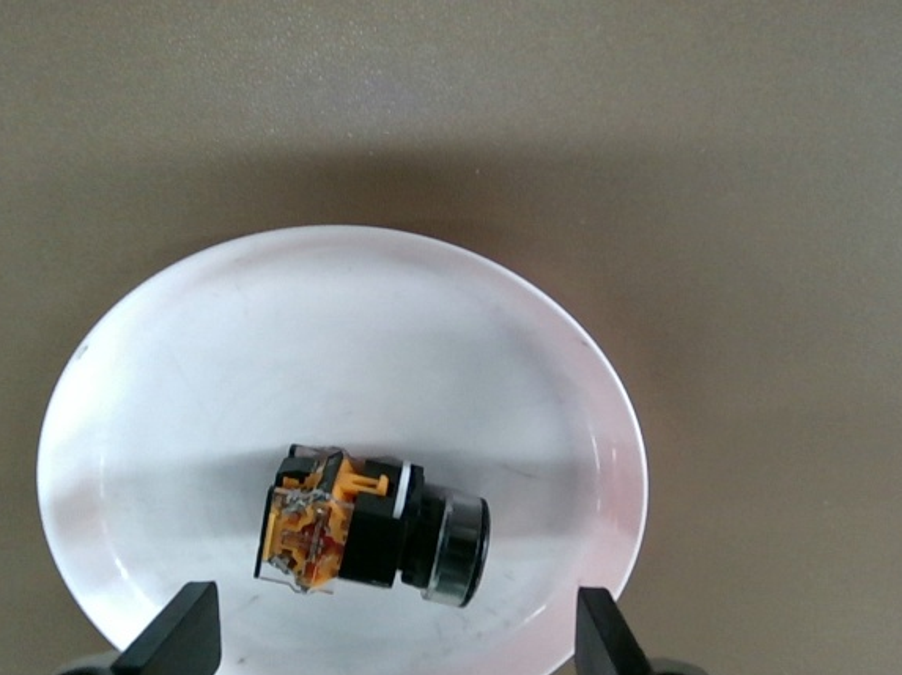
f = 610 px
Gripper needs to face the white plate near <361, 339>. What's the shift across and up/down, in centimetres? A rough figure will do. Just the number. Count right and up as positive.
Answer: (-1, 7)
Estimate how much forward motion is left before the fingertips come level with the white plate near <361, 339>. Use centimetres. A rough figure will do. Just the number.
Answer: 3
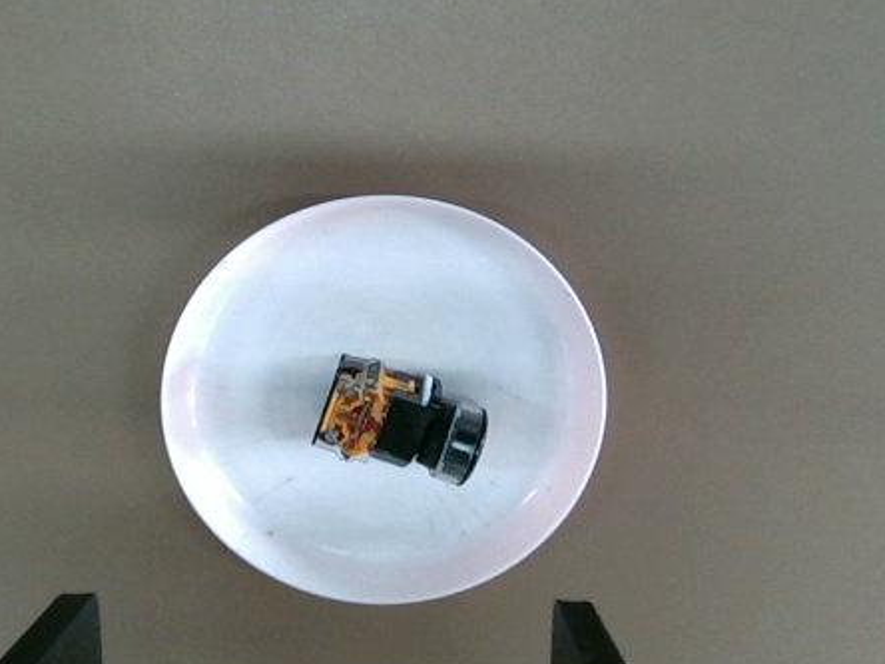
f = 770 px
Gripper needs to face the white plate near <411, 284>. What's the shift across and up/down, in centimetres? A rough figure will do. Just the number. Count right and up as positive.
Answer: (2, 6)
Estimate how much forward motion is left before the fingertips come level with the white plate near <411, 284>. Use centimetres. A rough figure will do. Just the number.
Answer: 16
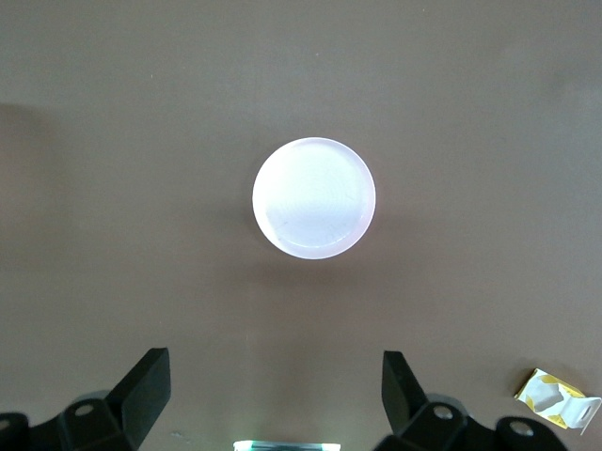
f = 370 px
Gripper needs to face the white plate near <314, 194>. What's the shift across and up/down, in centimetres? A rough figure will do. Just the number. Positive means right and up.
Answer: (3, 6)
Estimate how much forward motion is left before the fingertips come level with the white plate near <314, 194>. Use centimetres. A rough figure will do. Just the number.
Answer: 41
